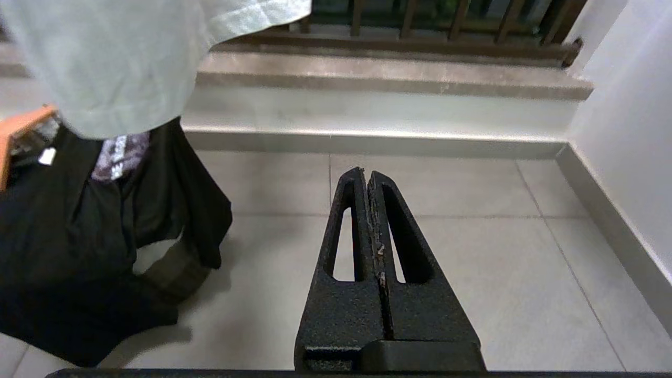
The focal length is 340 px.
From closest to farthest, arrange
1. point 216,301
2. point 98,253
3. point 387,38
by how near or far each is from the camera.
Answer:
point 98,253
point 216,301
point 387,38

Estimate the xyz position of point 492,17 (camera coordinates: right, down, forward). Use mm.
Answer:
(432, -486, 921)

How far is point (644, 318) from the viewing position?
2.541ft

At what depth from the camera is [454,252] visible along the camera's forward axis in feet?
2.81

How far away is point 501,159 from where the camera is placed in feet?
3.57

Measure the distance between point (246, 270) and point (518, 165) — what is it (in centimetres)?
88.9

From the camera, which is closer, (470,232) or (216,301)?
(216,301)

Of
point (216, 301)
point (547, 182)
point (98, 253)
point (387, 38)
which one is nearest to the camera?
point (98, 253)

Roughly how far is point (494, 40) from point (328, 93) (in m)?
0.48

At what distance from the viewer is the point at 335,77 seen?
2.783 feet

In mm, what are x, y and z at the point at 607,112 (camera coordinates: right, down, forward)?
(737, -219, 901)

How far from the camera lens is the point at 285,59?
0.87 metres

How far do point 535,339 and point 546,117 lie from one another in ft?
2.09

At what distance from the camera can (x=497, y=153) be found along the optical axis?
1.07 meters

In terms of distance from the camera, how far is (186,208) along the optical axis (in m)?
0.52

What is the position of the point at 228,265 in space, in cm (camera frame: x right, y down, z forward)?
(-25.4, 17.4, 79.8)

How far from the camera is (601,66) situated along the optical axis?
0.87 m

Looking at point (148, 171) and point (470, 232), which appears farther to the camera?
point (470, 232)

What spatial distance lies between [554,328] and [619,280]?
257 mm

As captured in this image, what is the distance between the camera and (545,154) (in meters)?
1.07

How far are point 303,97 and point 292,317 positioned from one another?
1.857 ft

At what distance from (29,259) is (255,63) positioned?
614 millimetres
